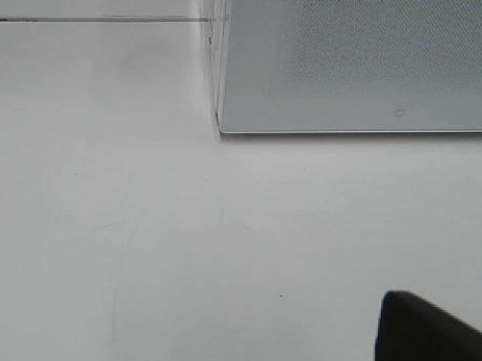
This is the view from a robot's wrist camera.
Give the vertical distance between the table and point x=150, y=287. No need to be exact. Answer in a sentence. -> Relative to the table, the height of point x=150, y=287 is 0 cm.
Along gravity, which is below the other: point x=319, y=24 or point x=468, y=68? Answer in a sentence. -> The one that's lower is point x=468, y=68.
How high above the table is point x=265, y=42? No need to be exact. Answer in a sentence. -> Measured up from the table, point x=265, y=42 is at 11 cm.
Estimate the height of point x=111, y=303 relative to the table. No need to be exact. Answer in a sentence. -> Measured up from the table, point x=111, y=303 is at 0 cm.
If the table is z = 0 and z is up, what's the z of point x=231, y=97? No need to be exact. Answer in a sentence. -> Relative to the table, the height of point x=231, y=97 is 6 cm.
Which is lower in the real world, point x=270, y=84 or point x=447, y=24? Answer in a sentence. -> The one that's lower is point x=270, y=84.
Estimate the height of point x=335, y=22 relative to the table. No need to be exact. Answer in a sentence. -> Relative to the table, the height of point x=335, y=22 is 13 cm.
